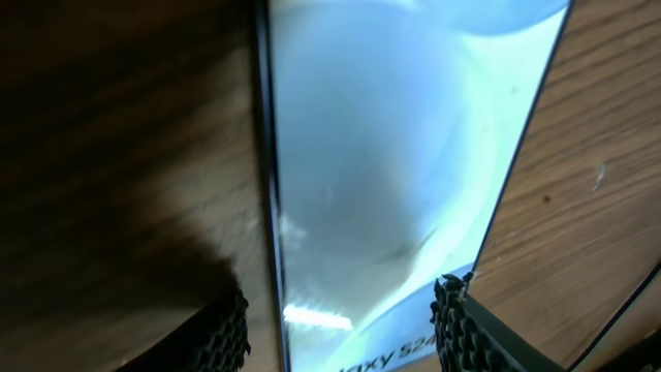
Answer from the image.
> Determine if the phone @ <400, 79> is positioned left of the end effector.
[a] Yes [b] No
b
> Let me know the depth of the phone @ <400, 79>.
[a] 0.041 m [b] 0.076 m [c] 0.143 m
b
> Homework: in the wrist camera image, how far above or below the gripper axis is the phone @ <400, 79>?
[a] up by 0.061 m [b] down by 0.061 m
a
